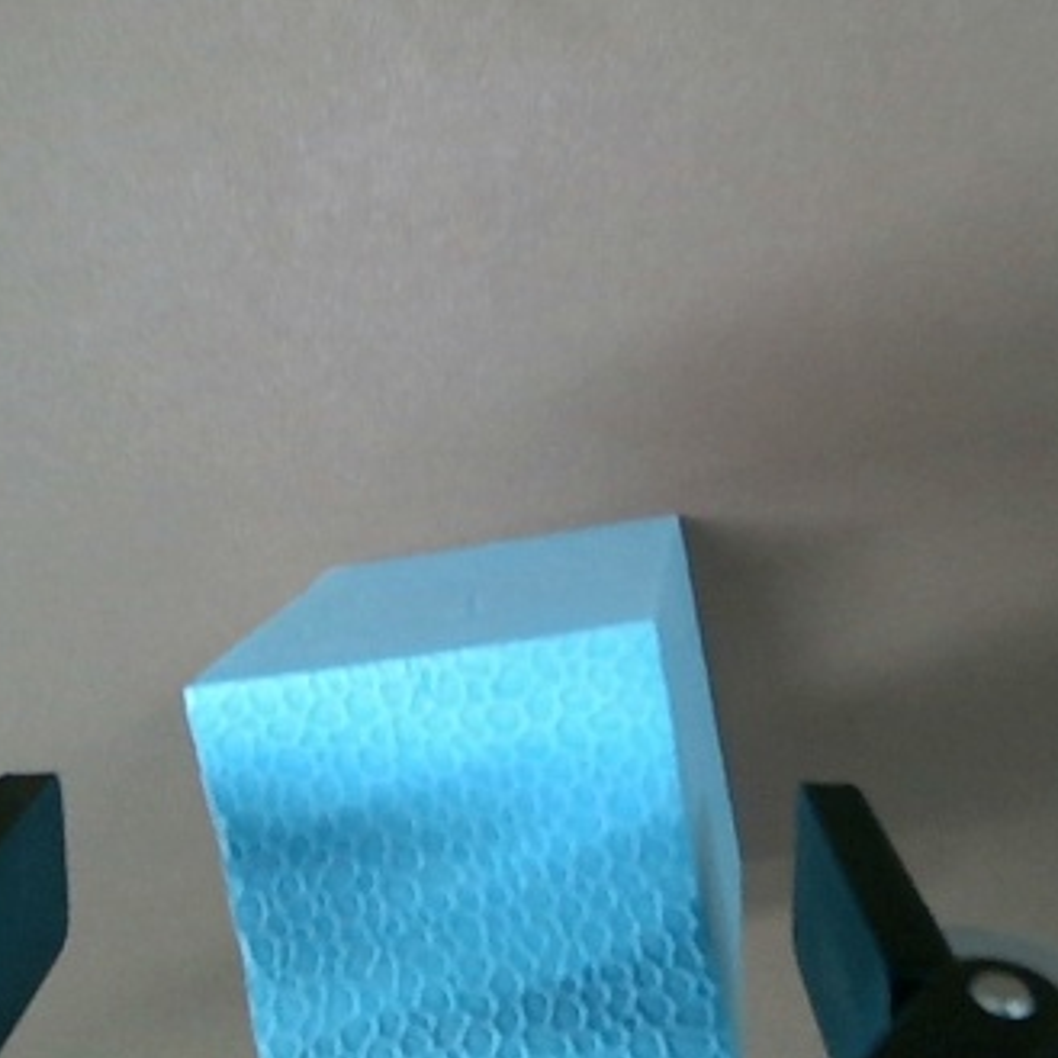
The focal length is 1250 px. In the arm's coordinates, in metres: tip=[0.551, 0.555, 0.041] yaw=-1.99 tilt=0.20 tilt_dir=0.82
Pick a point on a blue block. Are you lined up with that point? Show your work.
Blue block: pixel (467, 792)
Spot straight below the gripper: (440, 808)
Error right in the image: about 0.010 m
Error up in the image: about 0.012 m
Image right, in the arm's axes = (cos(yaw), sin(yaw)) = (cos(-1.99), sin(-1.99)) = (-0.407, -0.913)
Image up, in the arm's axes = (-sin(yaw), cos(yaw)) = (0.913, -0.407)
Move = error right * image right + error up * image up = 0.010 * (-0.407, -0.913) + 0.012 * (0.913, -0.407) = (0.007, -0.014) m
Goal = tip + move = (0.551, 0.555) + (0.007, -0.014) = (0.558, 0.541) m
Distance to move = sqrt(0.007^2 + (-0.014)^2) = 0.016 m
Lined up (within 0.02 m)? 0.016 < 0.02, so yes
